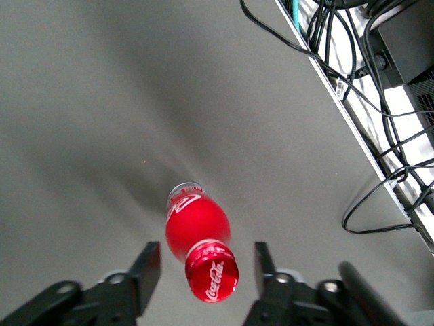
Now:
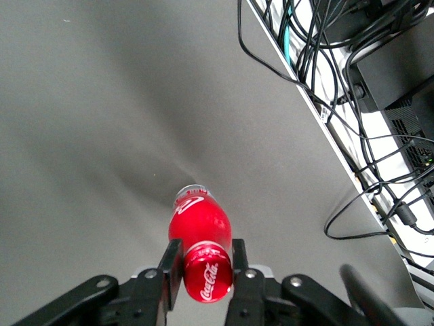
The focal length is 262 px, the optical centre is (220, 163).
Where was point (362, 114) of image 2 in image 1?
[384, 88]
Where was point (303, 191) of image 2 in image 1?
[318, 178]
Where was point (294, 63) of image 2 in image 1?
[304, 31]
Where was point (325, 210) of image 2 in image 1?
[343, 201]
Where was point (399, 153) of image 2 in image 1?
[424, 134]
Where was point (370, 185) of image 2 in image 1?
[393, 172]
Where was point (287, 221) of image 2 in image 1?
[300, 214]
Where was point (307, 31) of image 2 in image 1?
out of view
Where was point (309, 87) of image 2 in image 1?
[322, 59]
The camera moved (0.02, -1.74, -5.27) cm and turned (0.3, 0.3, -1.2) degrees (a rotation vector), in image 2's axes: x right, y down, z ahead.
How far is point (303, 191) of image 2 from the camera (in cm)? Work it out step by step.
Match in image 1: (318, 178)
Lens distortion: small
Corrected for the turn = (318, 178) rotated by (-0.3, -0.3, 1.2) degrees = (316, 181)
Parallax in x = 316 - 303 = 13 px
Pixels from centre = 316 - 220 = 96 px
Depth = (focal length * move right - pixels from centre * move ahead) / parallax = (262 * 0.02 - 96 * (-5.27)) / 13 = (5.24 - (-505.92)) / 13 = 511.16 / 13 = 39.3 cm
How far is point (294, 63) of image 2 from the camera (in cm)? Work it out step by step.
Match in image 1: (304, 31)
Lens distortion: small
Corrected for the turn = (304, 31) rotated by (-0.3, -0.3, 1.2) degrees = (305, 35)
Parallax in y = 35 - 63 = -28 px
Pixels from centre = 35 - 163 = -128 px
Depth = (focal length * move down - pixels from centre * move ahead) / parallax = (262 * (-1.74) - (-128) * (-5.27)) / (-28) = (-455.88 - 674.56) / (-28) = -1130.44 / (-28) = 40.4 cm
